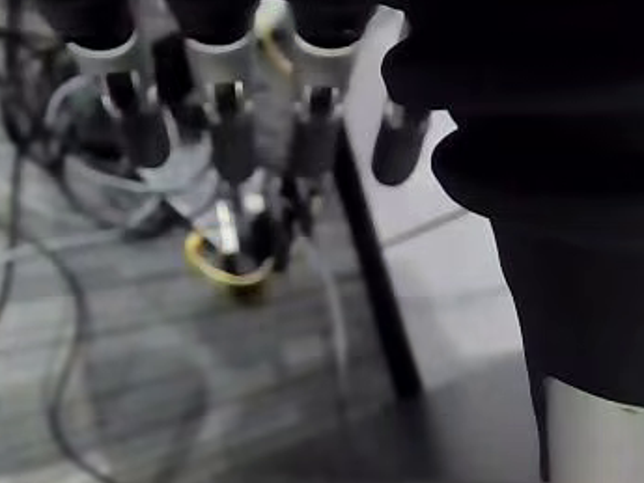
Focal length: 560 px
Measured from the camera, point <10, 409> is 547 millimetres away.
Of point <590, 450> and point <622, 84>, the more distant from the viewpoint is point <590, 450>.
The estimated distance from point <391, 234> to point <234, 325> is 284 millimetres.
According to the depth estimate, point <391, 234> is 869 millimetres from the camera.
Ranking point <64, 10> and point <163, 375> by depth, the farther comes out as point <163, 375>.
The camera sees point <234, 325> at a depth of 748 millimetres.
